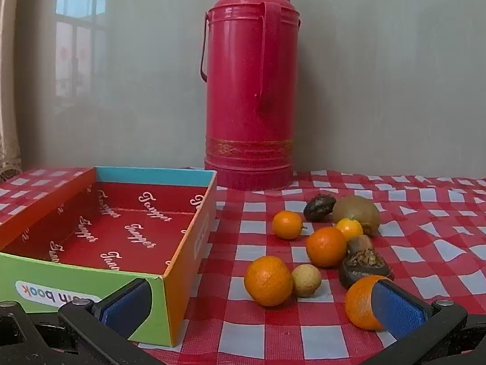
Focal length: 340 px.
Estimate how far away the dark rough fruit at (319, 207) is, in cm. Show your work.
Physical size ≈ 4.1 cm
Opposite edges: (308, 221), (330, 195)
Size in the image = √((330 - 308)² + (221 - 195)²) = 34 px
Depth = focal length · physical size / size in the image = 340 · 4.1 / 34 = 41.0 cm
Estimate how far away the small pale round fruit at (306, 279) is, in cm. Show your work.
Physical size ≈ 2.6 cm
Opposite edges: (305, 264), (309, 296)
Size in the image = √((309 - 305)² + (296 - 264)²) = 32 px
Depth = focal length · physical size / size in the image = 340 · 2.6 / 32 = 27.6 cm
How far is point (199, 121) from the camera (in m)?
0.630
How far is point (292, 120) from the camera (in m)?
0.527
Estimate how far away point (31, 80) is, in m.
0.592
